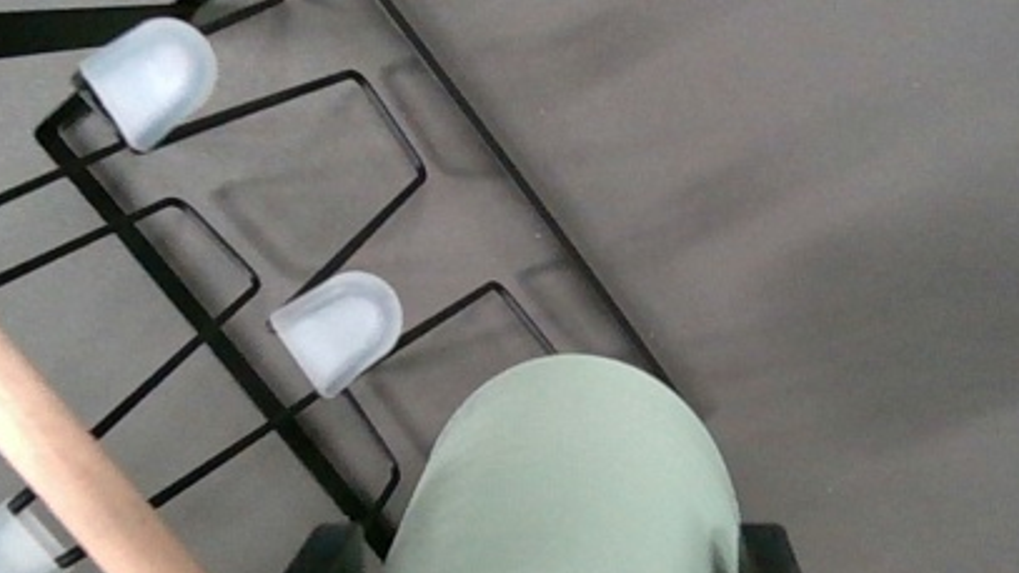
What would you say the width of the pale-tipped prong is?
around 1.0 in
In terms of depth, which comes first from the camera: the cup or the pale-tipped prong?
the cup
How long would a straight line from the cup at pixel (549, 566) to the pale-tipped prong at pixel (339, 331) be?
around 3.4 in
